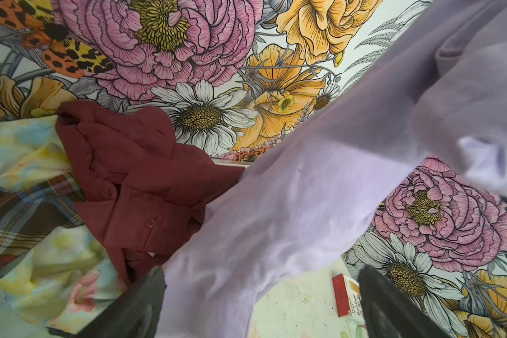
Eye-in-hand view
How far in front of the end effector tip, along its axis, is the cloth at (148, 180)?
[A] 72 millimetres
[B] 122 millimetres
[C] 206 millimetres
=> [C] 206 millimetres
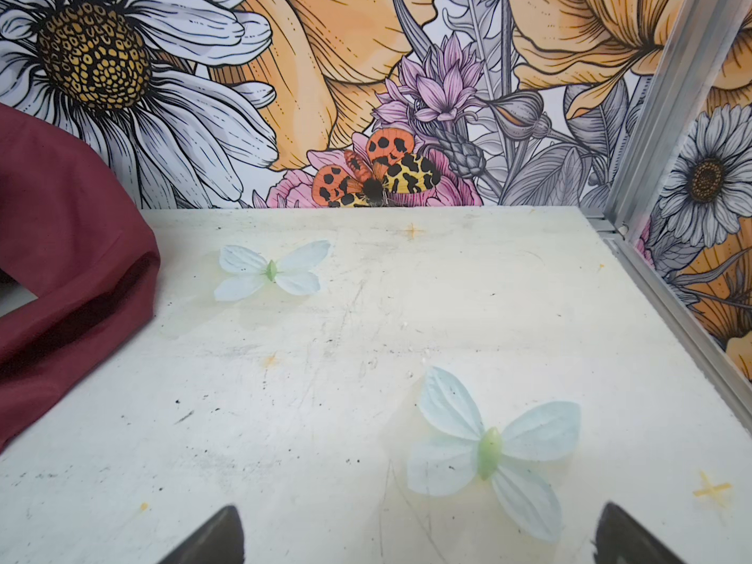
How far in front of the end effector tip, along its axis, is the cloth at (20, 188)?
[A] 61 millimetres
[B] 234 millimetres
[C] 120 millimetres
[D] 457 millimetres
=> [B] 234 millimetres
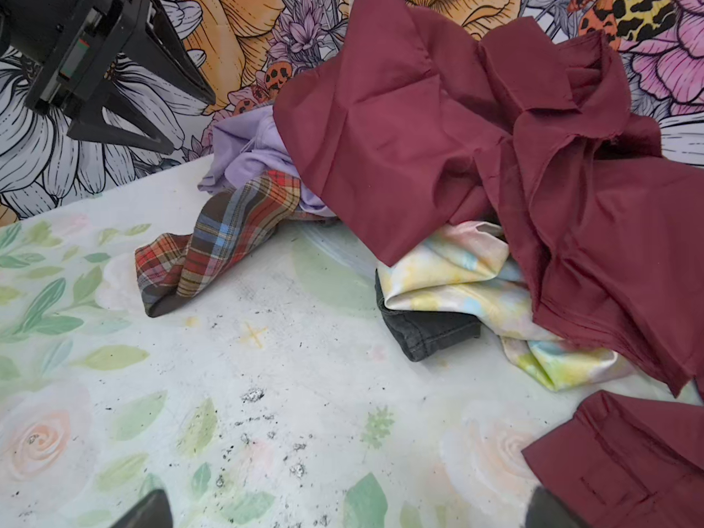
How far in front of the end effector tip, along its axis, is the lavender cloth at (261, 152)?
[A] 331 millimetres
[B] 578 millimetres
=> [A] 331 millimetres
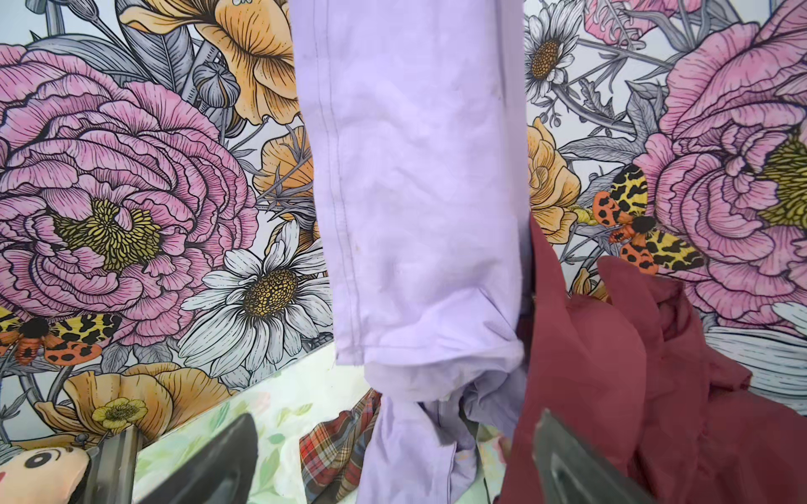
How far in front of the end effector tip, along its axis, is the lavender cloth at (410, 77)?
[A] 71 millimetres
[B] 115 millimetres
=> [B] 115 millimetres
